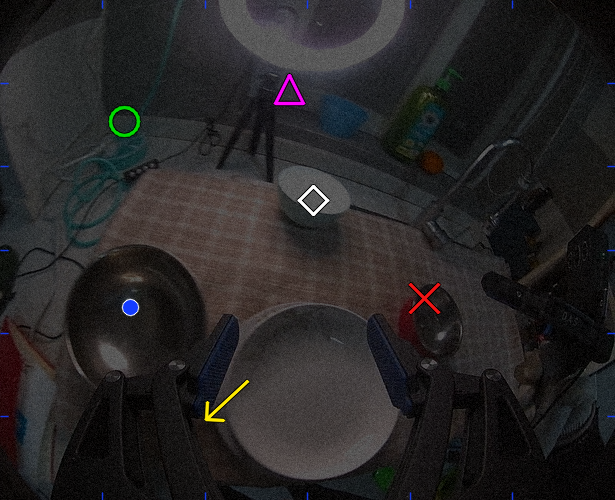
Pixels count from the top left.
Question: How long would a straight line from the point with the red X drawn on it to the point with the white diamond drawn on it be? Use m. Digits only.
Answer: 0.218

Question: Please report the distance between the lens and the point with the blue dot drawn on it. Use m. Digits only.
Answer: 0.179

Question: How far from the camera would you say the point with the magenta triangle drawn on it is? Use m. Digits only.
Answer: 0.469

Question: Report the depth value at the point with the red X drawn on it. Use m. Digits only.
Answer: 0.316

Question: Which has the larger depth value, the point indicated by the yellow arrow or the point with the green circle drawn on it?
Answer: point with the green circle drawn on it

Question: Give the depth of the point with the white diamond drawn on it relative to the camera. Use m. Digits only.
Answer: 0.319

